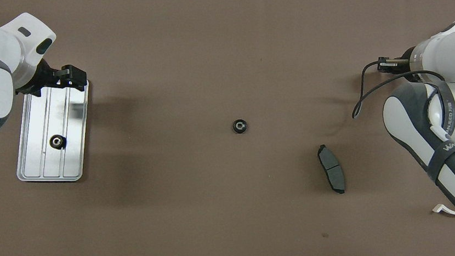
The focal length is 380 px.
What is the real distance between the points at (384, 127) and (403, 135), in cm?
30.6
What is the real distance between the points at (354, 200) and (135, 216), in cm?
49.9
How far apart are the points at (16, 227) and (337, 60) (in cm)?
82.5
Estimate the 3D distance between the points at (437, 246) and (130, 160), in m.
0.724
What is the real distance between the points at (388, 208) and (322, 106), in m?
0.278
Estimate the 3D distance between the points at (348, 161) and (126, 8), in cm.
65.2
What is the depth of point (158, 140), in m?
0.879
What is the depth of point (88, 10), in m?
0.922
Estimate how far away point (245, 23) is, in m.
0.920
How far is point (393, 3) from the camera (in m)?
0.927
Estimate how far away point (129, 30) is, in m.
0.908
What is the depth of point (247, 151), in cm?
87.6
